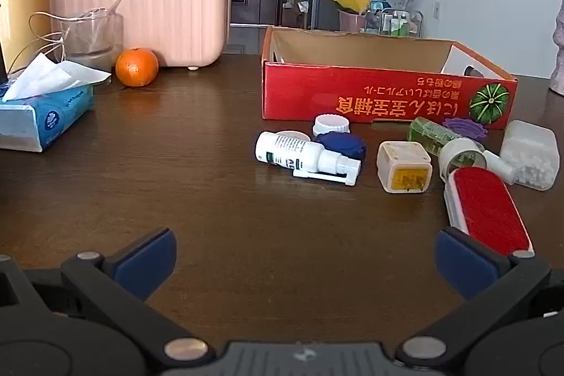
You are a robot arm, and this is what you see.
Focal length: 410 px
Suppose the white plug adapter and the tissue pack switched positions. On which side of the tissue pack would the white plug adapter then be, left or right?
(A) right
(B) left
(B)
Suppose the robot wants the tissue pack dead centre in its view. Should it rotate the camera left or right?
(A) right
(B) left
(B)
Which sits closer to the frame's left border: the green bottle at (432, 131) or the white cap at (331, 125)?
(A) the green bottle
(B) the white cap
(B)
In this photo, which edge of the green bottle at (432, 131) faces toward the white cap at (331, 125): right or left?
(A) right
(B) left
(B)
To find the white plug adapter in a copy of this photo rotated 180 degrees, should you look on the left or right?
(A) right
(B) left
(B)
